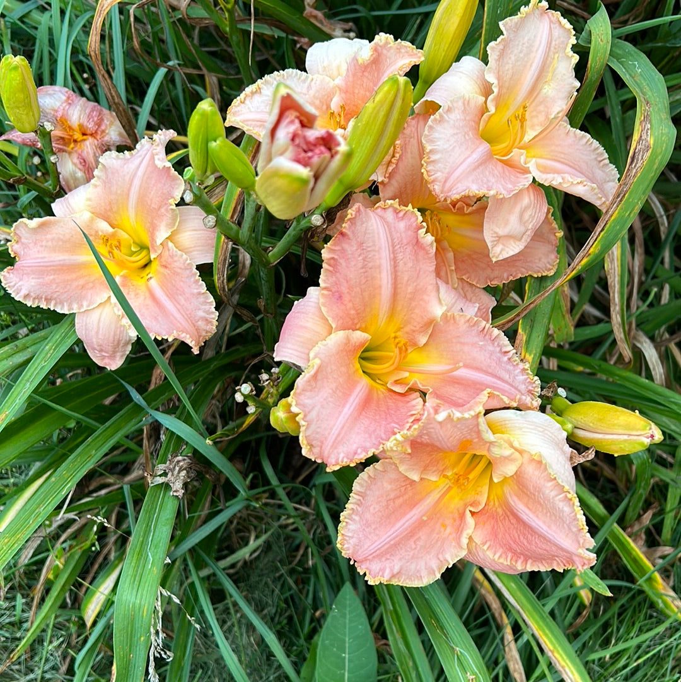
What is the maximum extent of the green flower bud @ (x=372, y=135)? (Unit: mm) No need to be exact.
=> I'd say 69 mm.
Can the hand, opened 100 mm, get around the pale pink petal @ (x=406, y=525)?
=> yes
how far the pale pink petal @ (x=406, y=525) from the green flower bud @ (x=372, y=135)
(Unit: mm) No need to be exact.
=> Just about 186 mm.
